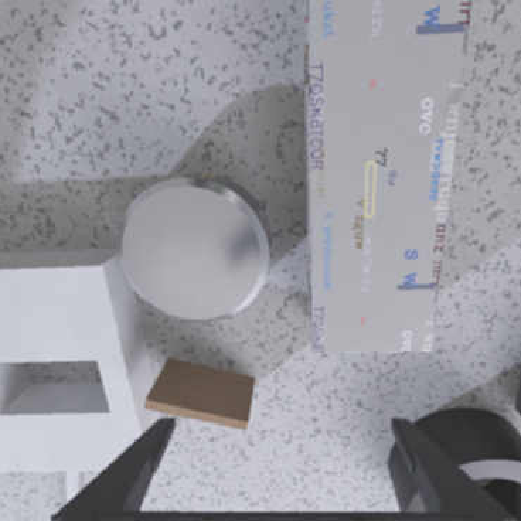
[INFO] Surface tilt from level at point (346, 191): 0°
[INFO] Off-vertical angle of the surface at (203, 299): 90°
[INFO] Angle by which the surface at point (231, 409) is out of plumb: 1°
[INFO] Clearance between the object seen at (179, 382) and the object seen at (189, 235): 0.050 m
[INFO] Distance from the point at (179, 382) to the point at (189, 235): 0.105 m
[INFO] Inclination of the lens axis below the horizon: 71°
